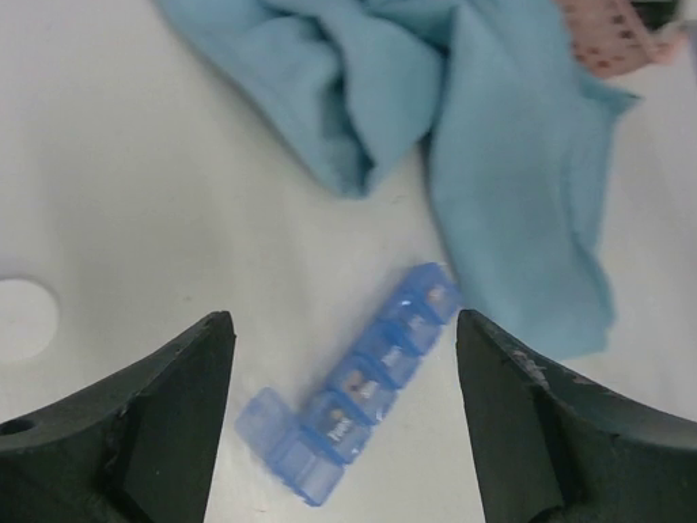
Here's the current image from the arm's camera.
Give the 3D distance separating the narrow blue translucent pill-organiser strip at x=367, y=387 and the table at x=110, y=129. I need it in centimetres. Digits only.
21.2
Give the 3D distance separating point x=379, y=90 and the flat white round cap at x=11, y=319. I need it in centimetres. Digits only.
24.6
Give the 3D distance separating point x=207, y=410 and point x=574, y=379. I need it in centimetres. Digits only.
7.8
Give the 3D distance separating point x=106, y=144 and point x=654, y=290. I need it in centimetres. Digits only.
51.4
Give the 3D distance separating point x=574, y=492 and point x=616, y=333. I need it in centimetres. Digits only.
47.6
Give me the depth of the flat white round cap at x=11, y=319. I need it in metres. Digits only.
0.257
